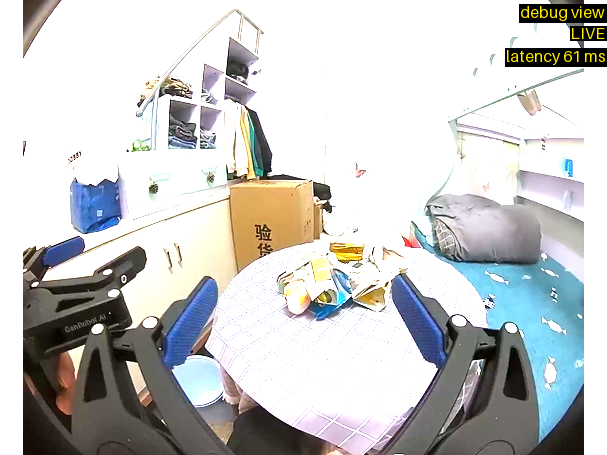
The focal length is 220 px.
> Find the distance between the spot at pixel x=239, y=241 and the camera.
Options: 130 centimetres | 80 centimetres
130 centimetres
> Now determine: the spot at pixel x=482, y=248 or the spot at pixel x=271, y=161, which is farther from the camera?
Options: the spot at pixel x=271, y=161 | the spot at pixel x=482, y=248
the spot at pixel x=271, y=161
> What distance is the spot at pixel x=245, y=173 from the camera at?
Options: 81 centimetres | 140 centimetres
140 centimetres
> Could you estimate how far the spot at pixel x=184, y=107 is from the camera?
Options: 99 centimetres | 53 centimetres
99 centimetres
